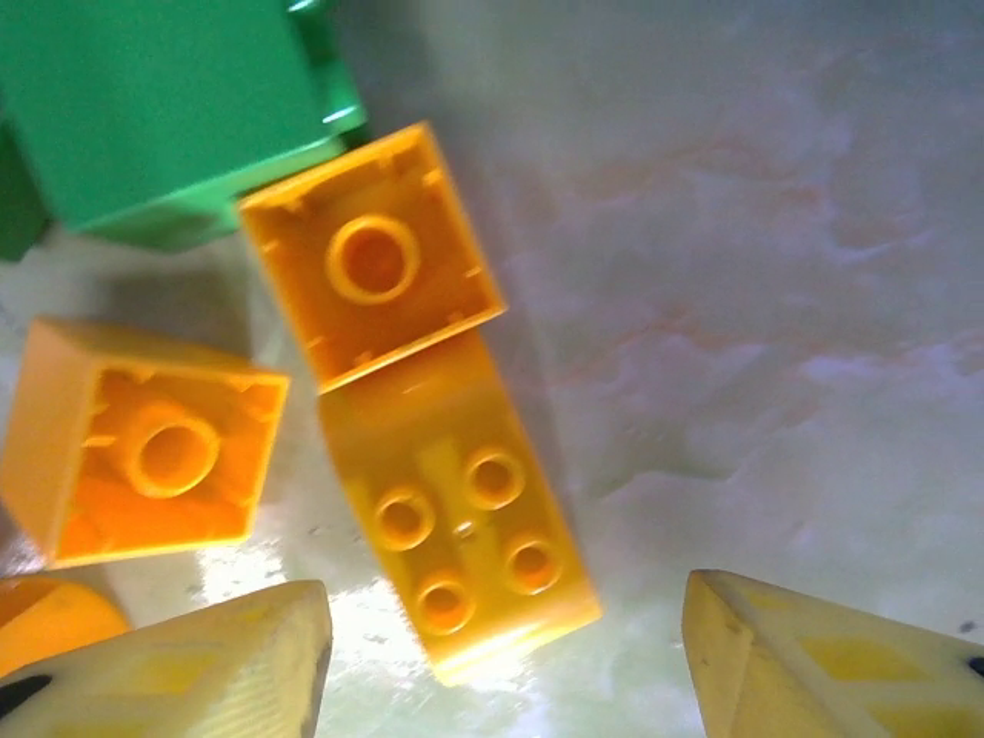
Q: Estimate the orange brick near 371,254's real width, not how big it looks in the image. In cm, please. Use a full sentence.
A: The orange brick near 371,254 measures 3.1 cm across.
